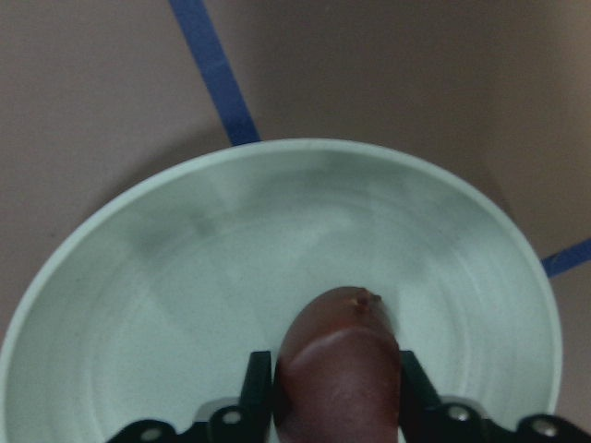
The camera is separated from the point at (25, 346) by 13 cm.
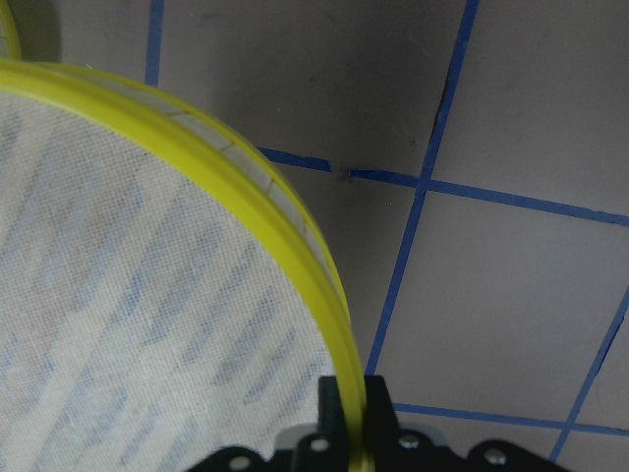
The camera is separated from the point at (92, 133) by 14 cm.
